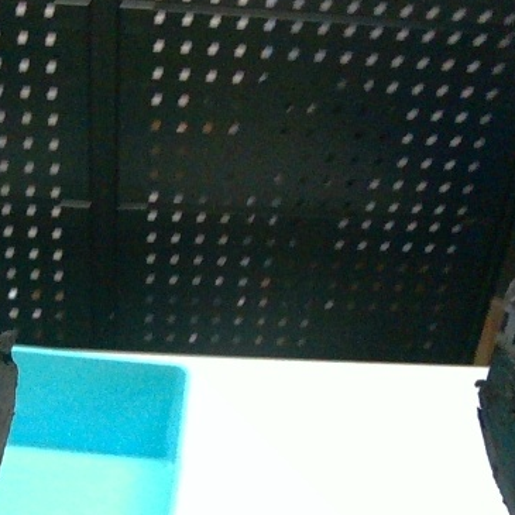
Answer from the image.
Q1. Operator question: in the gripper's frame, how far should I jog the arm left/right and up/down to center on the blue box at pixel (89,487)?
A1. Left by 3.8in, down by 12.7in

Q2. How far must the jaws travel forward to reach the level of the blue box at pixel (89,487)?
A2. About 8.0in

